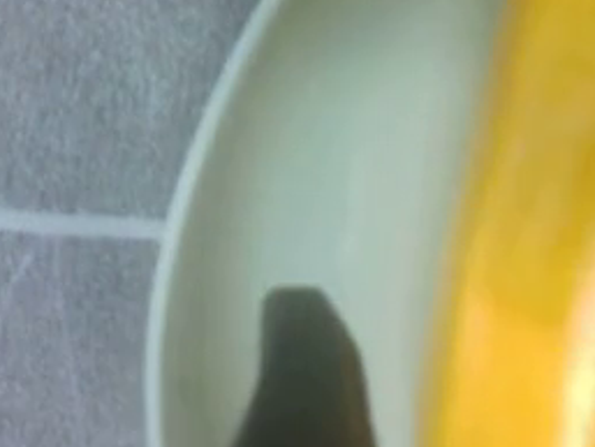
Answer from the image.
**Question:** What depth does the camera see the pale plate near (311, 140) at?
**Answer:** About 17.2 cm.

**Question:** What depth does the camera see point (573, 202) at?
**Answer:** About 15.0 cm.

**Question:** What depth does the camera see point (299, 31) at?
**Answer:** About 16.4 cm.

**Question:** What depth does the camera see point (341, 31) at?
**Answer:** About 16.5 cm.

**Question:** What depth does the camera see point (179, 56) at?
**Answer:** About 16.9 cm.

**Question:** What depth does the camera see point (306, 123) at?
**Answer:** About 17.0 cm.

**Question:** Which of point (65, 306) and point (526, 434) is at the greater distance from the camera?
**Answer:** Point (65, 306).

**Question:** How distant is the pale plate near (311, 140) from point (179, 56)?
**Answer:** About 1.9 cm.

